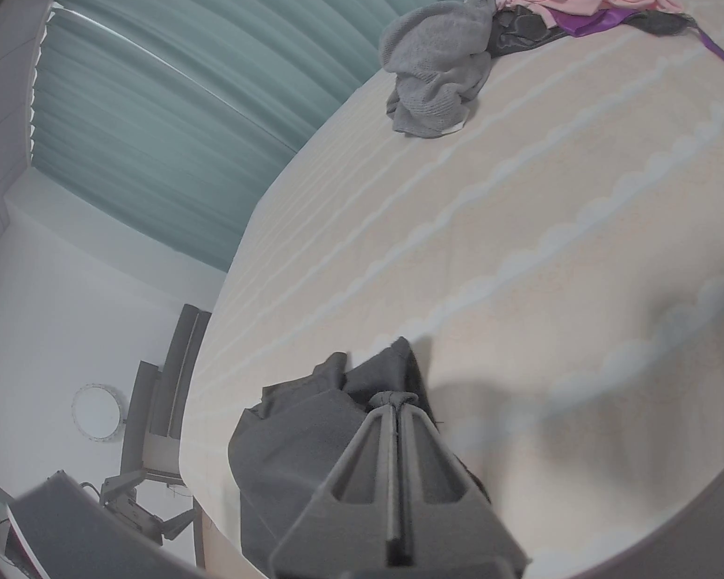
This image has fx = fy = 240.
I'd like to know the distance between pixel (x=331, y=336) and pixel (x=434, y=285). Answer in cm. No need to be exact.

12 centimetres

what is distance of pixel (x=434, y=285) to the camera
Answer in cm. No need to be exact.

17 centimetres

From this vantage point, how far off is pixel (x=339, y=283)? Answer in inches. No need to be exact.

10 inches

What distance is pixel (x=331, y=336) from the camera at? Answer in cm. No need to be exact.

24 centimetres

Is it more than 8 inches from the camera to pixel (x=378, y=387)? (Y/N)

N

